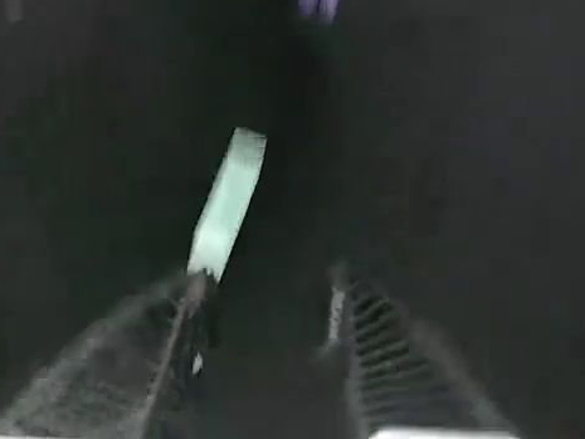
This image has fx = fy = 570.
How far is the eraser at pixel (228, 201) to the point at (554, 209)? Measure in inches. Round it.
approximately 6 in
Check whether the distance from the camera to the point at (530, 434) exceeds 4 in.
yep
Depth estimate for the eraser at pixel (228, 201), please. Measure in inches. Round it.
approximately 10 in
